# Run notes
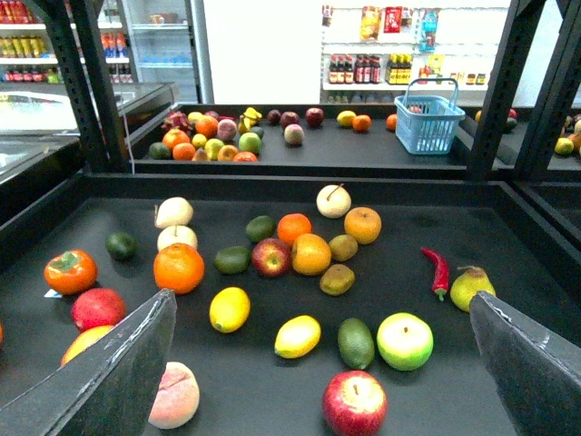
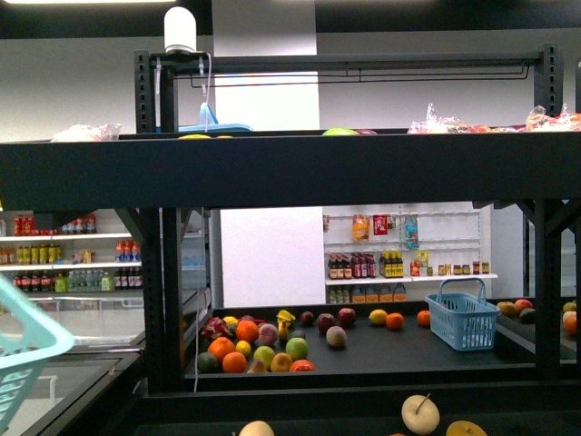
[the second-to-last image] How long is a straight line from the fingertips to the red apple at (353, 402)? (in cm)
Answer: Roughly 41.5 centimetres.
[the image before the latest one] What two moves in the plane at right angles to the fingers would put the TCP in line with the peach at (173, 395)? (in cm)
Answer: 15.8 centimetres left and 34.9 centimetres down to line up with the peach at (173, 395).
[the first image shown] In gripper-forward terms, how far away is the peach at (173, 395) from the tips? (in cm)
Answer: About 20.8 centimetres.
